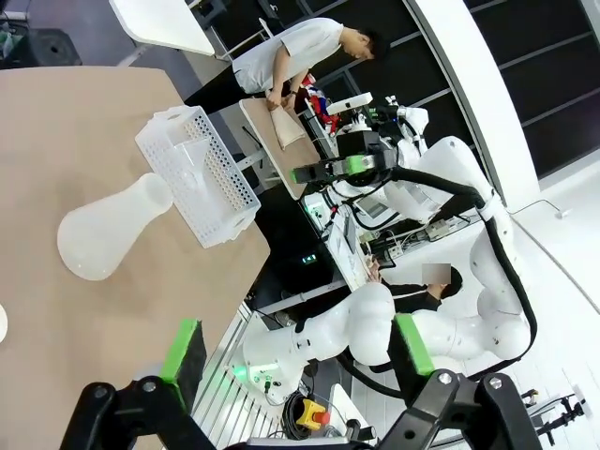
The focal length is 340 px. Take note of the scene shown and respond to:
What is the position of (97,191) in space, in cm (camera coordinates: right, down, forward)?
(-31.5, -6.1, 46.5)

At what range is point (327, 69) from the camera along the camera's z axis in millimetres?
4000

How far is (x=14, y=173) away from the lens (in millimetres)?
328

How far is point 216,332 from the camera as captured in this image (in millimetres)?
591

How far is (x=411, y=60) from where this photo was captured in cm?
376.3

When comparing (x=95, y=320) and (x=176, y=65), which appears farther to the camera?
(x=176, y=65)

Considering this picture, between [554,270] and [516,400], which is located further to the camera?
[554,270]

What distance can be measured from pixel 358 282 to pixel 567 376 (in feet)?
5.820

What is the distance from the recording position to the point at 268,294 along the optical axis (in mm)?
2579

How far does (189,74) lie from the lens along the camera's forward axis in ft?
9.833

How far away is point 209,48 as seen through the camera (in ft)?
3.938

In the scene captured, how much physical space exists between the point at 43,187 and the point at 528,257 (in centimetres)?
391.7

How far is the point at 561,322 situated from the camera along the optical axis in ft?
7.135

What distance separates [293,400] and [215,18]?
4.347 meters

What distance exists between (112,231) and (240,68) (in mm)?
1659

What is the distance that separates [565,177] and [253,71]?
171.68 inches

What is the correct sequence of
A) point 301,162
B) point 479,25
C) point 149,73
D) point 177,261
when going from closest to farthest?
point 177,261, point 149,73, point 301,162, point 479,25

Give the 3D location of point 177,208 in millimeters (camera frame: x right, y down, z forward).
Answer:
(-239, -43, 637)

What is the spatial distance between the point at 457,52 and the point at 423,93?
2.349 feet

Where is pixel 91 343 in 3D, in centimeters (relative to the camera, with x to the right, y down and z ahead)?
(-26.1, 14.2, 35.5)

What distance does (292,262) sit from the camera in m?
2.866

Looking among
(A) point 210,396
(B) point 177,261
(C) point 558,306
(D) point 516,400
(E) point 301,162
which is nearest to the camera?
(D) point 516,400

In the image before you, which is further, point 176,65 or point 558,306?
point 176,65
